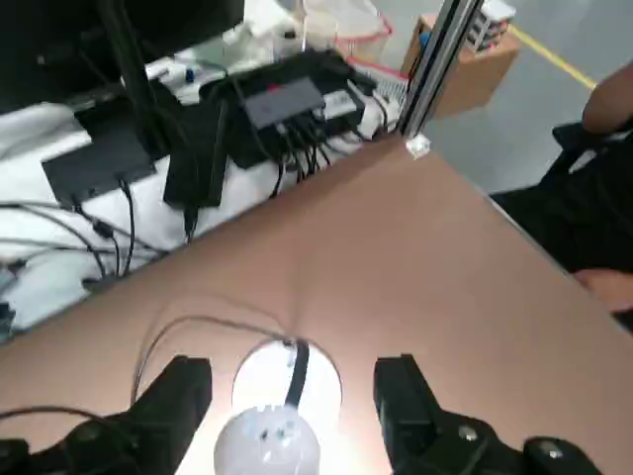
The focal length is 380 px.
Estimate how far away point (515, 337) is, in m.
0.577
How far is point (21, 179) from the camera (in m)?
0.615
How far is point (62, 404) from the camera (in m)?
0.464
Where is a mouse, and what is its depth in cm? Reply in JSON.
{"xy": [264, 440], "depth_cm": 17.5}
